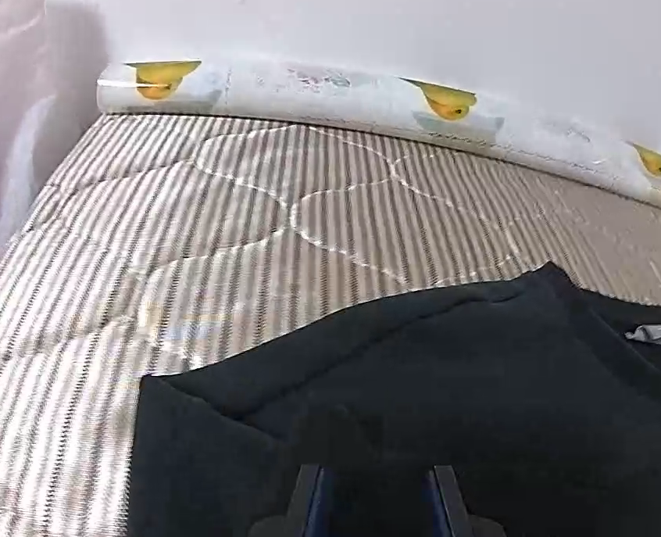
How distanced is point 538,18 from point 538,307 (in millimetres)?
301

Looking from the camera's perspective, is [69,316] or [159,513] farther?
[69,316]

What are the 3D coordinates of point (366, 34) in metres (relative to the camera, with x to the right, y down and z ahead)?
(0.027, -0.210, 0.391)

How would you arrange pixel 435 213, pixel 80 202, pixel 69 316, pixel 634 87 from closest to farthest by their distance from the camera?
1. pixel 69 316
2. pixel 80 202
3. pixel 435 213
4. pixel 634 87

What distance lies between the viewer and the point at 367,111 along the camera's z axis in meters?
0.38

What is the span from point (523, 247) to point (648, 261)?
136 millimetres

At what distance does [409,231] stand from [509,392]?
0.433ft

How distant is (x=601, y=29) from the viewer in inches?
14.53

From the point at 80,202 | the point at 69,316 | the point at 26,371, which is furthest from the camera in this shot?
the point at 80,202

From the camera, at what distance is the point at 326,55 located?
0.40 metres

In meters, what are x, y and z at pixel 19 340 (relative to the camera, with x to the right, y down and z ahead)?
(-0.151, 0.027, 0.194)

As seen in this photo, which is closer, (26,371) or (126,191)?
(26,371)

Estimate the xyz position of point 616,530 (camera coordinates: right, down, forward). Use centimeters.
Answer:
(11.5, 10.1, 14.5)

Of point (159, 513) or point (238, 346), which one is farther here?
point (238, 346)

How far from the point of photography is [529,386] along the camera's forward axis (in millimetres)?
199

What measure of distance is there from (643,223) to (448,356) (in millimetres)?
319

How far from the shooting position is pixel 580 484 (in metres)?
0.16

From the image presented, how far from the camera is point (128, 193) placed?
0.947ft

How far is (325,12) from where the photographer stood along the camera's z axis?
377 millimetres

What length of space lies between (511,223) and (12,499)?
13.32 inches

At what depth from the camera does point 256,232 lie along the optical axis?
0.27m

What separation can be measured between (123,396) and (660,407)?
10.33 inches

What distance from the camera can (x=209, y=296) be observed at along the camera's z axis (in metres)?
0.23
